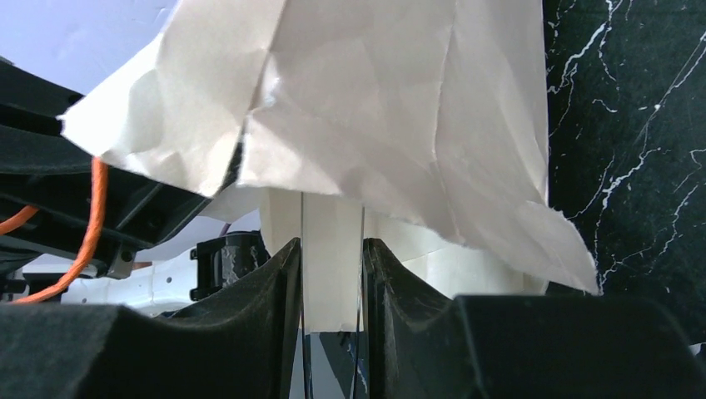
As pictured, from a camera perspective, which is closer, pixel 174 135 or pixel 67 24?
pixel 174 135

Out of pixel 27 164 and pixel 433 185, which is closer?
pixel 433 185

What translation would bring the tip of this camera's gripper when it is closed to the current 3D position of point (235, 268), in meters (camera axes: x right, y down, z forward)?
(-0.117, 0.052, 0.231)

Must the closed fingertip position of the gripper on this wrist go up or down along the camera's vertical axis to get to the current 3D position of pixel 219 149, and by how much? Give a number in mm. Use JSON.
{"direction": "up", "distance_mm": 30}

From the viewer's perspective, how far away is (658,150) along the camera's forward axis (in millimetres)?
156

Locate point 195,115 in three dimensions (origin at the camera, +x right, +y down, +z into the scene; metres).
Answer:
(-0.037, -0.021, 0.085)

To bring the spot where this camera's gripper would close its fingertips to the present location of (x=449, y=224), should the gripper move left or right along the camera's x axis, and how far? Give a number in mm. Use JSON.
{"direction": "right", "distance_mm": 31}

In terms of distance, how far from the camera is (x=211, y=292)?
0.379 metres

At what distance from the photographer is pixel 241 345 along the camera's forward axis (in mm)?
64

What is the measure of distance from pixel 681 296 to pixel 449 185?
0.126 meters

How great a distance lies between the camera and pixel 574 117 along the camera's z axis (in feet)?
0.621

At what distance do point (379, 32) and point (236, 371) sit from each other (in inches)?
3.64

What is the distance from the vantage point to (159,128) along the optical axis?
8.4cm

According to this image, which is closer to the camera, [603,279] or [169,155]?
[169,155]

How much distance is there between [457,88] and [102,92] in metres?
0.100

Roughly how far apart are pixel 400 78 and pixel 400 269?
5.6 centimetres

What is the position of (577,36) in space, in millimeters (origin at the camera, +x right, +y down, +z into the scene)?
(119, -89, 189)

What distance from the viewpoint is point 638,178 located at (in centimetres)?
16.2

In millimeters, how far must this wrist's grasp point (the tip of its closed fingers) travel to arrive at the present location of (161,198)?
95

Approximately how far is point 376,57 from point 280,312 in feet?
0.251

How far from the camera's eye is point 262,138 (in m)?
0.074

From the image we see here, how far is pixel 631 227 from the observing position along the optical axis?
0.164 metres

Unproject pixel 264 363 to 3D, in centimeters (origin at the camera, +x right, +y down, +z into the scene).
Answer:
(-2.0, 3.6, 8.0)

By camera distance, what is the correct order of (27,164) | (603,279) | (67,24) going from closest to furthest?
(27,164) → (603,279) → (67,24)

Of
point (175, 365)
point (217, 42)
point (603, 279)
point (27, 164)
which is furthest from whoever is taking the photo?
point (603, 279)

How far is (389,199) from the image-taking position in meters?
0.079

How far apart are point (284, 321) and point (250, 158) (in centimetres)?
5.5
